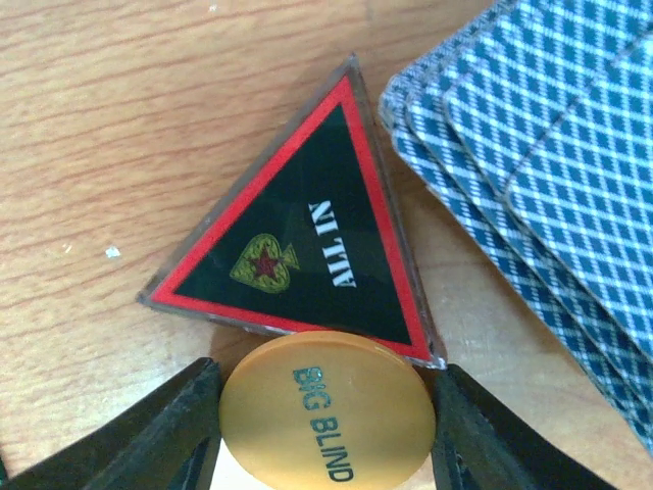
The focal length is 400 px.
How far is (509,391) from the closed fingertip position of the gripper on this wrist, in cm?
4.4

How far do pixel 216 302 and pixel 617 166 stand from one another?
0.076m

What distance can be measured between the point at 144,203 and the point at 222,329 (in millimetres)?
34

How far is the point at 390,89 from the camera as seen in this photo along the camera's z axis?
2.64 inches

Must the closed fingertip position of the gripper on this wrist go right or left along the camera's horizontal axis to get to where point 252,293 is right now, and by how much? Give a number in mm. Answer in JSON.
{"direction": "left", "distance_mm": 17}

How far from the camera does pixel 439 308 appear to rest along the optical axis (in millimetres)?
94

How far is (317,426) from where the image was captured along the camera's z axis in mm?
86

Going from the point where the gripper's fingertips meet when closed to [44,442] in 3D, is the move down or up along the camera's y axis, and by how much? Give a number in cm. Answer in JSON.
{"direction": "down", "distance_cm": 1.8}

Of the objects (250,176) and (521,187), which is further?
(250,176)

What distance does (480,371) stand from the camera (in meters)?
0.096

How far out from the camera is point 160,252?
93 millimetres

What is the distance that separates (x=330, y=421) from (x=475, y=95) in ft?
0.226

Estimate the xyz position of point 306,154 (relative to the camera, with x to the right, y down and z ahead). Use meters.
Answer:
(-0.004, -0.017, 0.078)

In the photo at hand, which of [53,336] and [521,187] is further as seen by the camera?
[53,336]

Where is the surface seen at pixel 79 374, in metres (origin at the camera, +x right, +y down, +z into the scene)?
(-0.061, 0.032, 0.097)

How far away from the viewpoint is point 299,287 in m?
0.083

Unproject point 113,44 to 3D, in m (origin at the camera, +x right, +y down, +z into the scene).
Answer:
(-0.046, -0.043, 0.085)

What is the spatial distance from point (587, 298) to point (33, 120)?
0.115 metres

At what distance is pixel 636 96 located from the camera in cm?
6.1

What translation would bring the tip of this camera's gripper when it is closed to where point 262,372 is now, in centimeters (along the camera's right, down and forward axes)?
(-1.5, -0.6, -1.2)

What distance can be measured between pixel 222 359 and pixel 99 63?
0.237 ft

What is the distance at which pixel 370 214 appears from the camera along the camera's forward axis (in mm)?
80

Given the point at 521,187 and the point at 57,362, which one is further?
the point at 57,362

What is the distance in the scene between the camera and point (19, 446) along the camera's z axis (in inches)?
3.96
